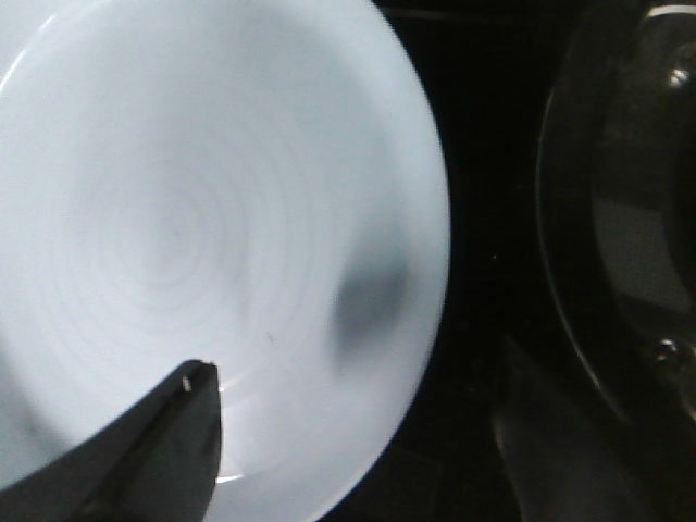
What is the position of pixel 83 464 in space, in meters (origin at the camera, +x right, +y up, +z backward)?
(-0.036, -0.030, -0.075)

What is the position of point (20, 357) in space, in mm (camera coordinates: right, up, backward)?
(-105, -35, -174)

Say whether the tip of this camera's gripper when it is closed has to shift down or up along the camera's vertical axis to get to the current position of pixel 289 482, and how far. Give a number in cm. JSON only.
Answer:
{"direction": "down", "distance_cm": 3.1}

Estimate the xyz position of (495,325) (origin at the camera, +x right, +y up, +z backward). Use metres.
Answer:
(0.040, -0.020, -0.143)

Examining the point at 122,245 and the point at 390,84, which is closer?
the point at 390,84

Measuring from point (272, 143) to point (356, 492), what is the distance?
0.334ft

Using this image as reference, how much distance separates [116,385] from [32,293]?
0.04 m

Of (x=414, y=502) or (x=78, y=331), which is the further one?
(x=78, y=331)

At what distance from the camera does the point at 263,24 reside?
0.15 meters

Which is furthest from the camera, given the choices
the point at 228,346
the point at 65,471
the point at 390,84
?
the point at 228,346

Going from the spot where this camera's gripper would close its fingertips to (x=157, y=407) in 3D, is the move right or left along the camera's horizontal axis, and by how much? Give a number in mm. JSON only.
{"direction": "left", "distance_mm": 35}

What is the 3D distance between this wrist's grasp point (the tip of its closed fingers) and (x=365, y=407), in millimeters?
25

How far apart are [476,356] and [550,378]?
0.156 ft

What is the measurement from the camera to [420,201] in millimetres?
136

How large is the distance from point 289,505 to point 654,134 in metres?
0.13

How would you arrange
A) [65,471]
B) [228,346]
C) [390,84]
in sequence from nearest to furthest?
[65,471]
[390,84]
[228,346]

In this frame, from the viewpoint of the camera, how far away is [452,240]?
147mm

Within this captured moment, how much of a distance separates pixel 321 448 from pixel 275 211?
6.6 centimetres

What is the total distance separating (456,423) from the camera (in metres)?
0.15

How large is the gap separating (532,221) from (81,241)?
13.8cm

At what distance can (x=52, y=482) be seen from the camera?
7.1cm

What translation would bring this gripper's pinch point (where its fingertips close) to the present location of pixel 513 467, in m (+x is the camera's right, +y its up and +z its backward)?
(0.030, -0.010, 0.012)

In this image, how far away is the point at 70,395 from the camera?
16.9 centimetres

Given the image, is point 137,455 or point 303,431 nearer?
point 137,455

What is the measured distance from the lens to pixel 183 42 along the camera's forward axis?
167 mm

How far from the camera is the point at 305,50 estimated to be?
5.75 inches

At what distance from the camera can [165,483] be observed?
0.09 meters
